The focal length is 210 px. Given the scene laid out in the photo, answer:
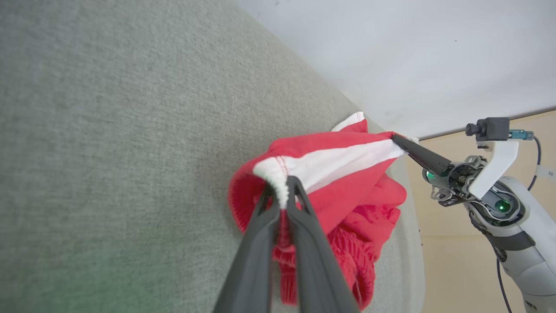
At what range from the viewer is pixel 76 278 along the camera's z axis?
0.238 feet

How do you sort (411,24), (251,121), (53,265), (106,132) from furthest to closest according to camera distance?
(411,24)
(251,121)
(106,132)
(53,265)

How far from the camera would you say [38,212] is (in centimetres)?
7.0

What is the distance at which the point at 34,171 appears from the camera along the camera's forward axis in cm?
7.2

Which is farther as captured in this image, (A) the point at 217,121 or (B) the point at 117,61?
(A) the point at 217,121

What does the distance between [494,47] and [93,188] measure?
0.84 meters

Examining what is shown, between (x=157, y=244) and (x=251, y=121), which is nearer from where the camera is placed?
(x=157, y=244)

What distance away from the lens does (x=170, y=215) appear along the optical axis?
0.10m

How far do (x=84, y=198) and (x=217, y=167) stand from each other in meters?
0.06

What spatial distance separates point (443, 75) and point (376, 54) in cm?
24.9

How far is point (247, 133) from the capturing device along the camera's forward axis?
0.15 meters

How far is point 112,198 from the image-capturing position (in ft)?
0.28

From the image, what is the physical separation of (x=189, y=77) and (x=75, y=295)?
0.12 m

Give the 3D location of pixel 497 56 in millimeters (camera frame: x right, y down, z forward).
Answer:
(619, -263, 564)

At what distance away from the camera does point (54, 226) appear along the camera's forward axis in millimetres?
72

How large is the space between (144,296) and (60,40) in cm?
11.5

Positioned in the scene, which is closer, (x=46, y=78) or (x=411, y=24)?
(x=46, y=78)

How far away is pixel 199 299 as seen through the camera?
10.0 centimetres

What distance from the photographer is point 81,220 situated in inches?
3.07

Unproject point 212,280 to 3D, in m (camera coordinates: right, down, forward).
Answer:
(-0.032, 0.065, 0.107)

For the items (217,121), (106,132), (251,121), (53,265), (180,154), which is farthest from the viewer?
(251,121)

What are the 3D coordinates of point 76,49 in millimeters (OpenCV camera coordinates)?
(-90, -46, 92)
